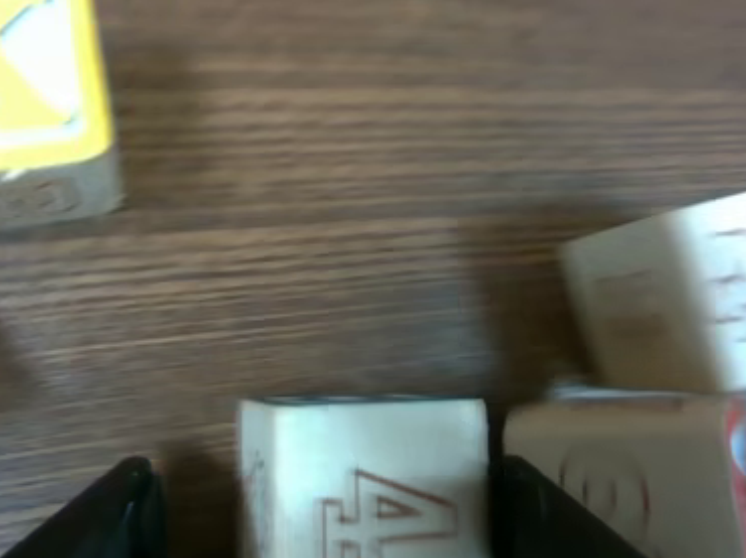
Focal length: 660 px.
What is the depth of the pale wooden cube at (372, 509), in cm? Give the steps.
True span ≈ 3.2 cm
Endpoints: (244, 509), (484, 509)
Span in pixels = 484 − 244 = 240 px
Depth = focal length × true span / span in pixels = 660 × 3.2 / 240 = 8.8 cm
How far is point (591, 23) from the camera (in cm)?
14.4
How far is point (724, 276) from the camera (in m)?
0.104
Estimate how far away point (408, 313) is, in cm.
12.1
